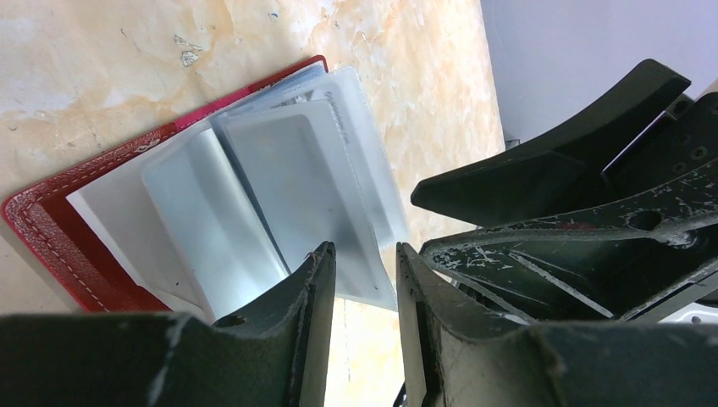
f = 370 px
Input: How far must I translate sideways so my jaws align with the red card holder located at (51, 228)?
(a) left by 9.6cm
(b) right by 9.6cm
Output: a
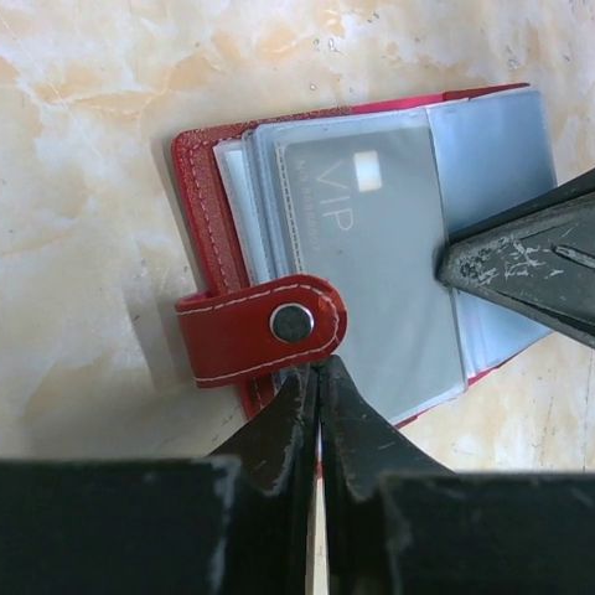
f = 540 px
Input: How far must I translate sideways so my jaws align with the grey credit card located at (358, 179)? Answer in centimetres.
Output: right by 1.2cm
